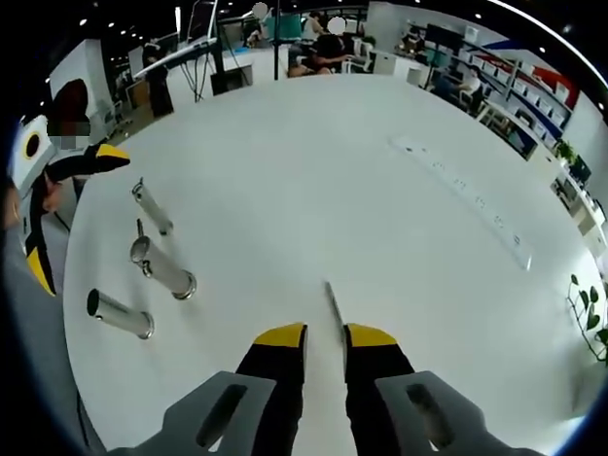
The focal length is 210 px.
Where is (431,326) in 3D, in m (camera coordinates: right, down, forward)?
(0.103, 0.080, 0.131)

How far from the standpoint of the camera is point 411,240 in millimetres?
180

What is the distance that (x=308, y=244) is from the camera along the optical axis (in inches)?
7.01

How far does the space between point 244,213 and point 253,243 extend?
37mm

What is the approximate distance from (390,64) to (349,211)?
333.1cm

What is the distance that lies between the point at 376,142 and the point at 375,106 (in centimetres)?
18.7

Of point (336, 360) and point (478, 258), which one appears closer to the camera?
point (336, 360)

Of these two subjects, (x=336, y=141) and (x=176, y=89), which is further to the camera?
(x=176, y=89)

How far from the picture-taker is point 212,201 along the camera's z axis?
20.8 cm

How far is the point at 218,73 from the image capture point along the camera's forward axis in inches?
24.08

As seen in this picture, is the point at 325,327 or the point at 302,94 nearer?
the point at 325,327

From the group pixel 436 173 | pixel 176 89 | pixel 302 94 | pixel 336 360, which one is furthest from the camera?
pixel 176 89

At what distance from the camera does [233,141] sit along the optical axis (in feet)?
0.928

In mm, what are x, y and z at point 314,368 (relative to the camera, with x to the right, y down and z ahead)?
(6, 96, 119)

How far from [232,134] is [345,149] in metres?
0.181

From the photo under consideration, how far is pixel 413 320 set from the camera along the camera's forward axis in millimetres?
136

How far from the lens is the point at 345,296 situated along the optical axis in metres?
0.151

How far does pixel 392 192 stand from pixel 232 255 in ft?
0.600

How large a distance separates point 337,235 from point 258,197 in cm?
9.0

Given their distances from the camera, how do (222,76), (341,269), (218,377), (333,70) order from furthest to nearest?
(333,70) > (222,76) > (341,269) > (218,377)

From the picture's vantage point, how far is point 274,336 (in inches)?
3.57

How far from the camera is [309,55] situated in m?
1.675

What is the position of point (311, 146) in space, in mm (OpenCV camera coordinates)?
(10, -113, 270)
